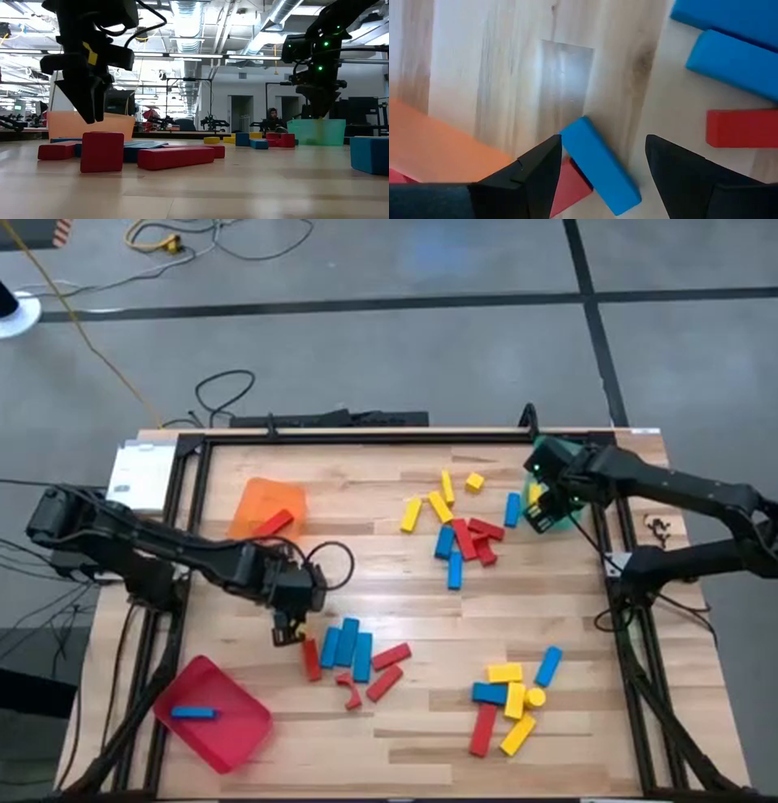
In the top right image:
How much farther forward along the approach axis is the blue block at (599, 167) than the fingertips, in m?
0.021m.

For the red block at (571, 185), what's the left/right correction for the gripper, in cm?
2.0cm left.

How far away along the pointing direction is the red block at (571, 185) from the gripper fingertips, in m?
0.022m.

